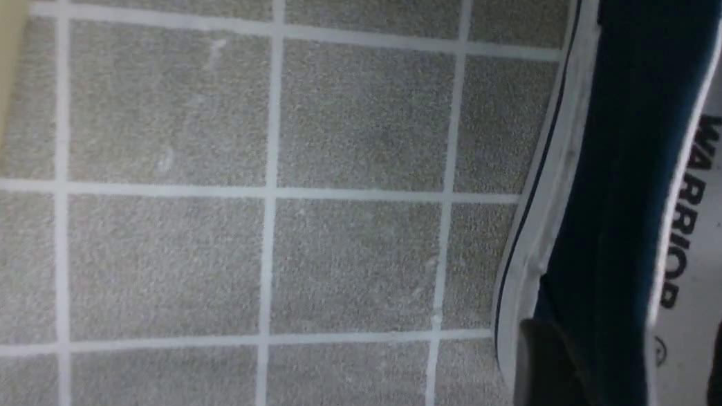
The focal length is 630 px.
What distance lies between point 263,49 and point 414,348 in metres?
0.092

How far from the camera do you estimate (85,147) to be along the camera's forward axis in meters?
0.154

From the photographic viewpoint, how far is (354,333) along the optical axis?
0.175 metres

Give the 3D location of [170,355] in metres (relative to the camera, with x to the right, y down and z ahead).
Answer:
(-0.050, 0.040, 0.166)

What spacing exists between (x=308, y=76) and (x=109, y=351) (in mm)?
87

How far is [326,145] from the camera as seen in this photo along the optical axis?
0.166 metres

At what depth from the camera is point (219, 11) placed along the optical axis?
0.512ft

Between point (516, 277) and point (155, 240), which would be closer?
point (155, 240)

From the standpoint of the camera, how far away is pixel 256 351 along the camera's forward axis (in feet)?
0.559

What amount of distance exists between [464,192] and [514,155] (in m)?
0.018

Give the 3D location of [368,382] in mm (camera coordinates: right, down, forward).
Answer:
(2, 51, 178)

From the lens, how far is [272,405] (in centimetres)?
17.4

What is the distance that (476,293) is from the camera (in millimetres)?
180

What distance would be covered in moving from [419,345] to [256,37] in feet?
0.313

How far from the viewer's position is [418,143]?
17.0 centimetres

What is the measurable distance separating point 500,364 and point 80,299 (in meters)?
0.117

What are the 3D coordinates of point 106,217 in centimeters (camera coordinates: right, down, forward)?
(-6.3, 0.4, 15.7)

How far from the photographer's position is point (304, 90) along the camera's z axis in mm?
163

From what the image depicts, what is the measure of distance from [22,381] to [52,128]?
6.4cm
